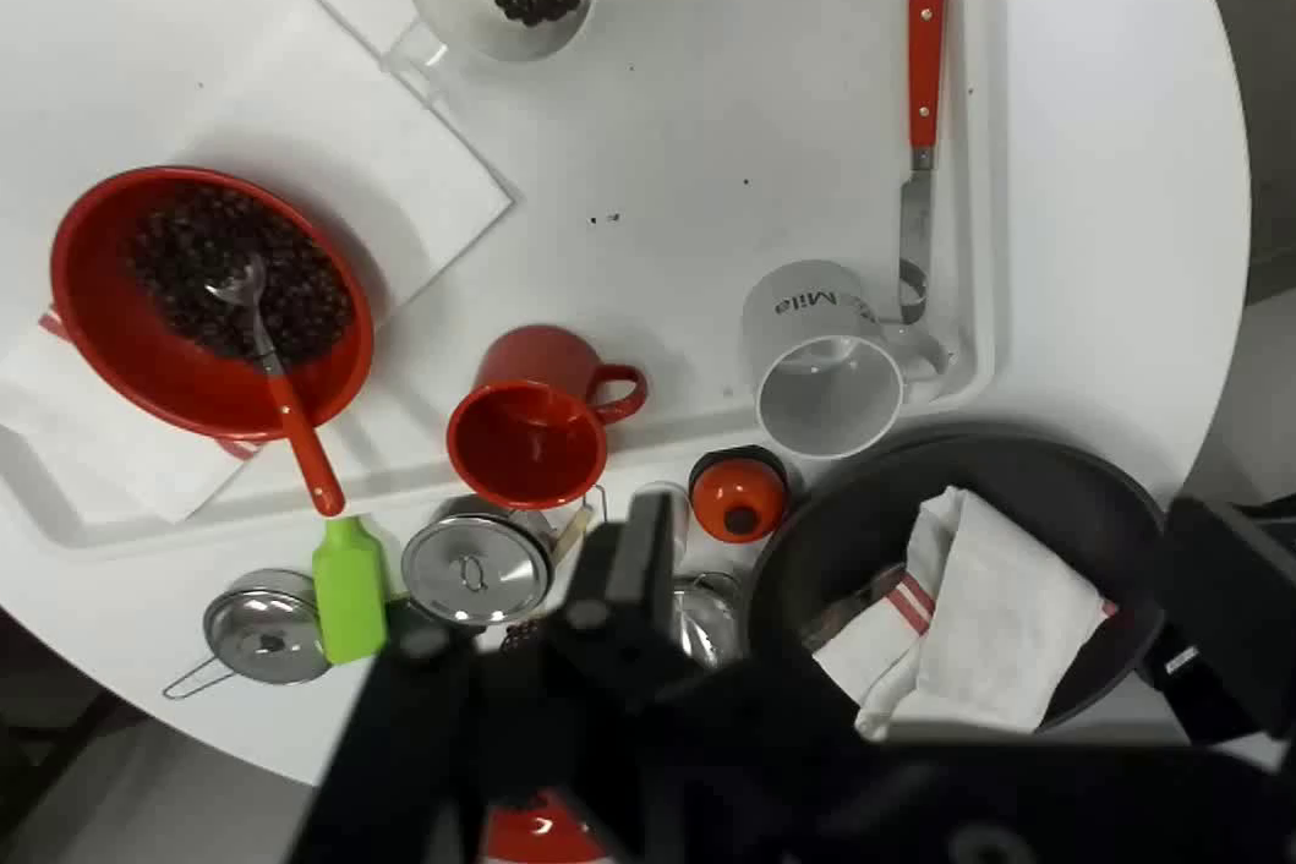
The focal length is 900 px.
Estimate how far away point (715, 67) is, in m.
0.480
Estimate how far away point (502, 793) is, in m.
0.114
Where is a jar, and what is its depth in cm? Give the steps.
Pixel: (486, 27)
Edge pixels: (426, 22), (584, 22)
Span in pixels = 584 − 426 = 158 px
Real span ≈ 8.0 cm
Distance from the camera = focal length × real span / span in pixels = 900 × 8.0 / 158 = 45.6 cm
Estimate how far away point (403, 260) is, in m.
0.523
